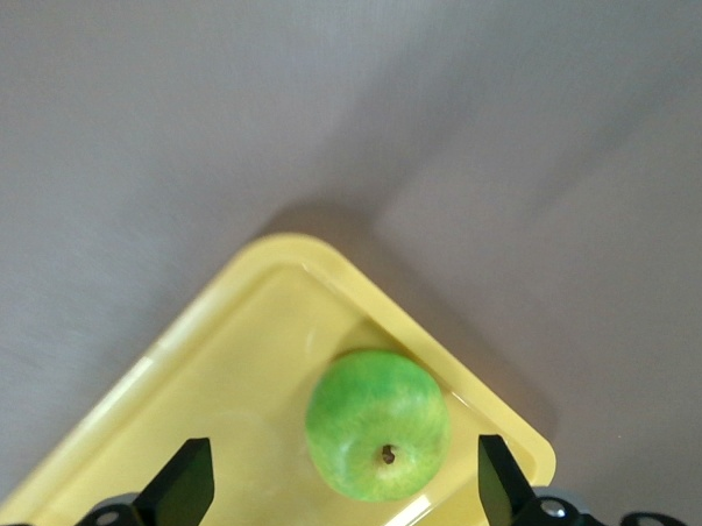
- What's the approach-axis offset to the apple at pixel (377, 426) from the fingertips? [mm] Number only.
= 60
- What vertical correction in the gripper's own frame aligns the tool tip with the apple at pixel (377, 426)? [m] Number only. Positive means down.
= 0.020
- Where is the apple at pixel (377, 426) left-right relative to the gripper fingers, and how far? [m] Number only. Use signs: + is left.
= -0.013
